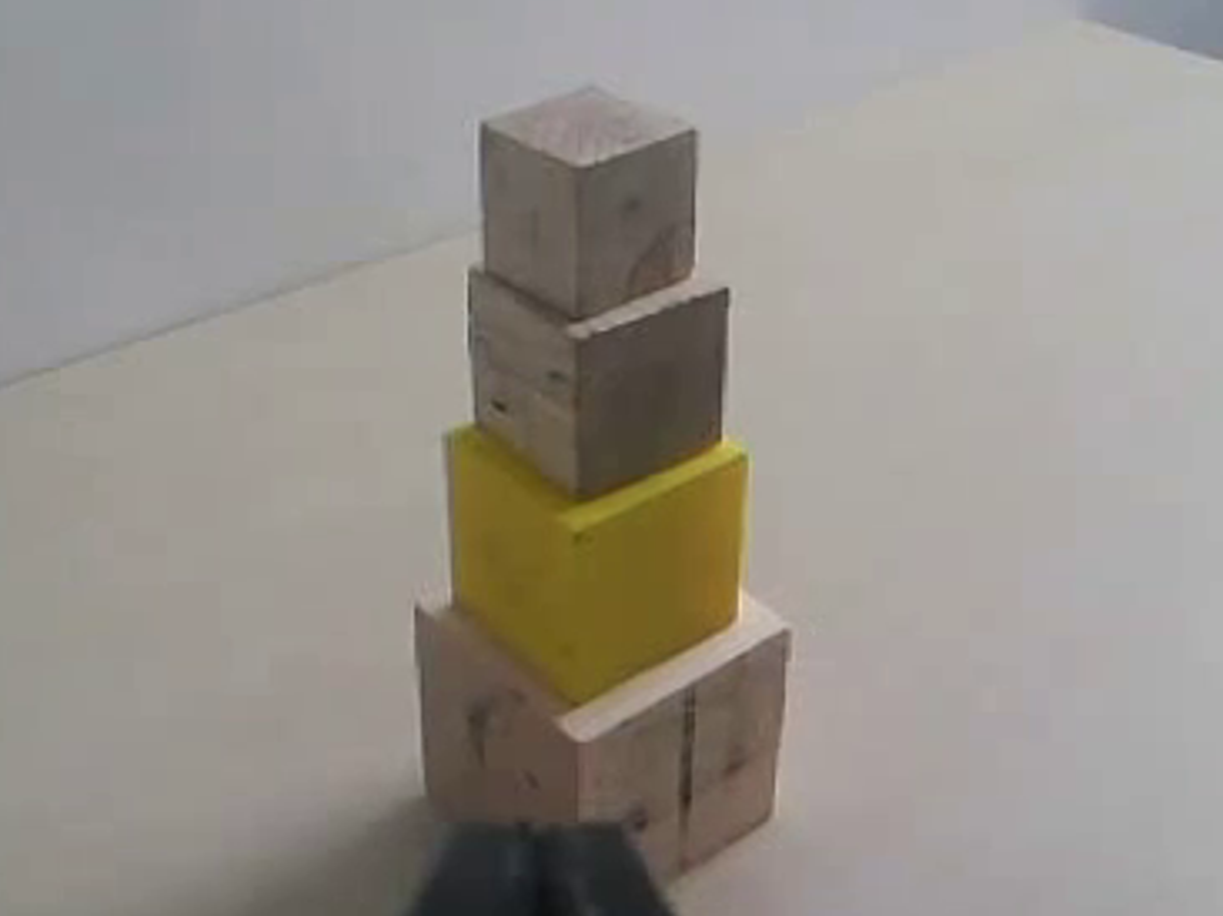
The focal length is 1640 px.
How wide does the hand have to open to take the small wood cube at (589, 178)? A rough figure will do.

around 2 inches

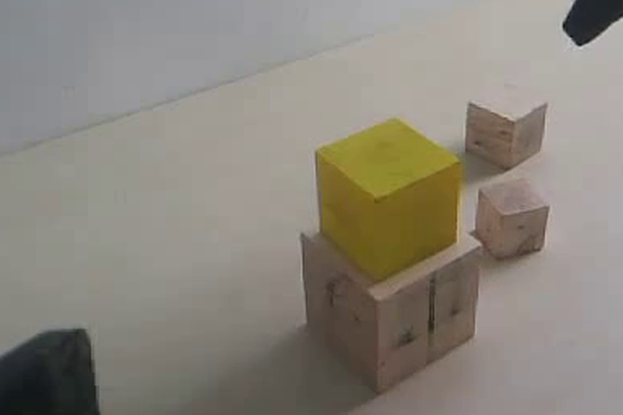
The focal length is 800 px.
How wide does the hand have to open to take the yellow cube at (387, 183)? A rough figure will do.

around 4 inches

